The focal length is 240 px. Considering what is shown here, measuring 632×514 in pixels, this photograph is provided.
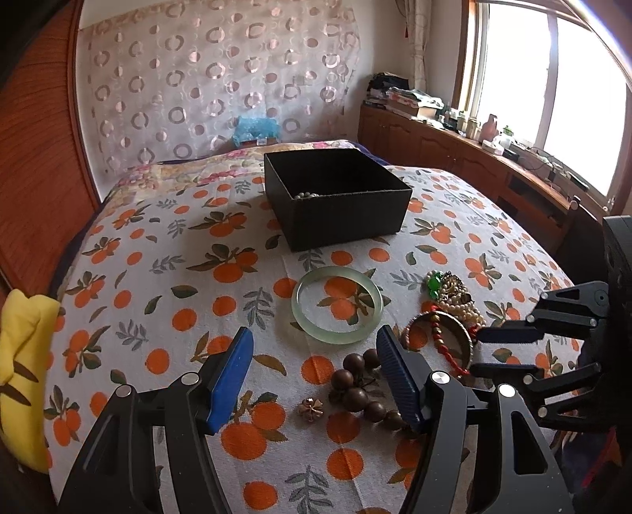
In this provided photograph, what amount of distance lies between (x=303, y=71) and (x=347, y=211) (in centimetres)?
202.2

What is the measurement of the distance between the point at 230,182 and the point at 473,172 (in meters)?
1.391

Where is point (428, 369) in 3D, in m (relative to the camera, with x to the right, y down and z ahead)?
(0.043, 0.038, 0.080)

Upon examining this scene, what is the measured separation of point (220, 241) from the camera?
0.234 metres

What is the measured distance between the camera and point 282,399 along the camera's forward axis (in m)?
0.133

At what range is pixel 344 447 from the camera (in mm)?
113

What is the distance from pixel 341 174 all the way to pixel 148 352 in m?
0.303

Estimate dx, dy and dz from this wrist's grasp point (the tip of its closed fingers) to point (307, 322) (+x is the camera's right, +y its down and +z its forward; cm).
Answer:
(-0.6, 0.4, 4.5)

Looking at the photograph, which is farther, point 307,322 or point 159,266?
point 159,266

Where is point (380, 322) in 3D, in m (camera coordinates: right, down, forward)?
(0.050, 0.041, 0.179)

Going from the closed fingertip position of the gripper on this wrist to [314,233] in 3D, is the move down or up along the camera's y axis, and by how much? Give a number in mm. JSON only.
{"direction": "up", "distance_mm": 66}

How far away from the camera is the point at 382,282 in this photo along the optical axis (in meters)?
0.208

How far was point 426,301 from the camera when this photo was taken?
196 mm

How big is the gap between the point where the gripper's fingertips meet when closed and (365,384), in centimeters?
5.3

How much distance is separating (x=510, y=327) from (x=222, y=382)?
19.4cm

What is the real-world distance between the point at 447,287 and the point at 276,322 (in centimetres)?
15.3

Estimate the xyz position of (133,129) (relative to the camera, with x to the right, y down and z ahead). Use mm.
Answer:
(-1435, -1095, 1269)

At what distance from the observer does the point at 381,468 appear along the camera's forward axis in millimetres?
103

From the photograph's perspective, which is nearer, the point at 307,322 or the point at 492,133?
the point at 307,322

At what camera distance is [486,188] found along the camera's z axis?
107.8 centimetres

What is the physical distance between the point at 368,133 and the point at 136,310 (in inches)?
89.29

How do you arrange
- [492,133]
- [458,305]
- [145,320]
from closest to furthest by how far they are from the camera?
[145,320] < [458,305] < [492,133]

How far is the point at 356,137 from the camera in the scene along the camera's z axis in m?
2.078

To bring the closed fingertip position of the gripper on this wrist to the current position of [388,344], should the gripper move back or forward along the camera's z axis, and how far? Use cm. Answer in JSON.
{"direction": "back", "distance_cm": 3.1}

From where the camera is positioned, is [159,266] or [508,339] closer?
[508,339]

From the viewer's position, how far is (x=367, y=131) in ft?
6.330

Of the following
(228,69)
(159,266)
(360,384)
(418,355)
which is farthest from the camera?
(228,69)
